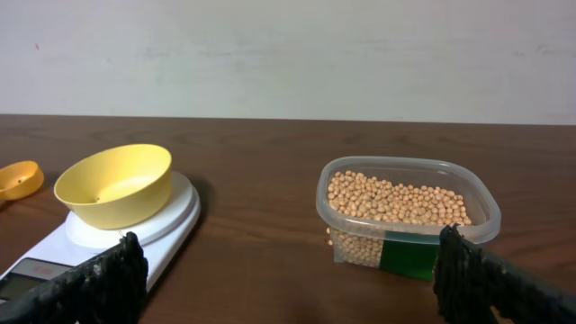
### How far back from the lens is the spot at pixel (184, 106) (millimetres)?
The camera is 660 millimetres from the spot at pixel (184, 106).

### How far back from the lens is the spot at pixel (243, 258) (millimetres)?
The camera is 314 millimetres from the spot at pixel (243, 258).

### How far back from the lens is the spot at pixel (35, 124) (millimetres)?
The camera is 735 millimetres from the spot at pixel (35, 124).

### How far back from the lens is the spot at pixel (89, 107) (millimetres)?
The camera is 707 millimetres from the spot at pixel (89, 107).

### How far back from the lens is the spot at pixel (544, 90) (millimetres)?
The camera is 515 millimetres from the spot at pixel (544, 90).

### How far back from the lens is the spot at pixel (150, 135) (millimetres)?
The camera is 614 millimetres from the spot at pixel (150, 135).

